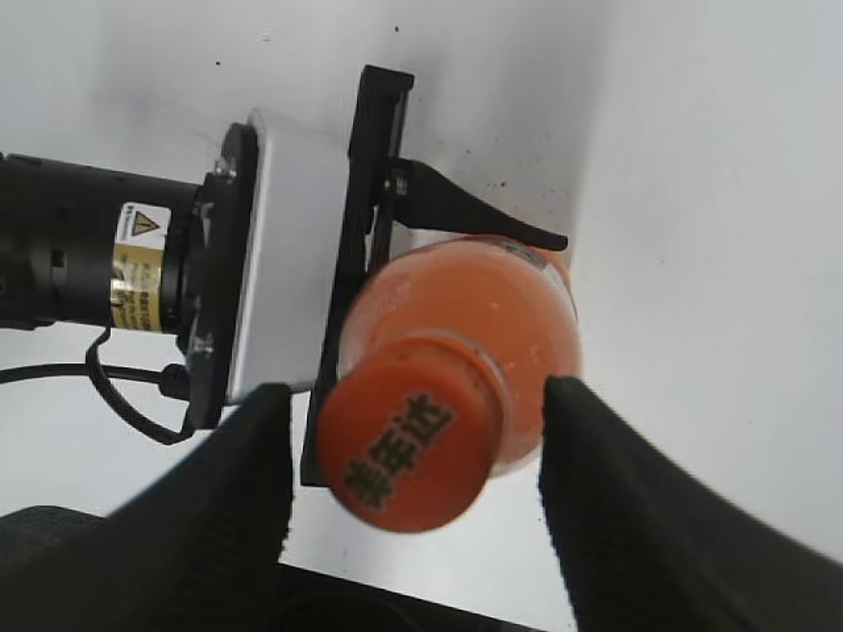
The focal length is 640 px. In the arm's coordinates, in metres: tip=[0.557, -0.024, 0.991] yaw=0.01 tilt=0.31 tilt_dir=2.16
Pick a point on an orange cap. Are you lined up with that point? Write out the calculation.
Orange cap: pixel (408, 431)
Going straight down, the gripper lands at: (418, 428)
Error right in the image: about 0.001 m
Error up in the image: about 0.006 m
Image right, in the arm's axes = (cos(yaw), sin(yaw)) = (cos(0.01), sin(0.01)) = (1.000, 0.010)
Image up, in the arm's axes = (-sin(yaw), cos(yaw)) = (-0.010, 1.000)
Move = error right * image right + error up * image up = 0.001 * (1.000, 0.010) + 0.006 * (-0.010, 1.000) = (0.001, 0.006) m
Goal = tip + move = (0.557, -0.024) + (0.001, 0.006) = (0.558, -0.018) m
Distance to move = sqrt(0.001^2 + 0.006^2) = 0.006 m
Lined up (within 0.02 m)? 0.006 < 0.02, so yes
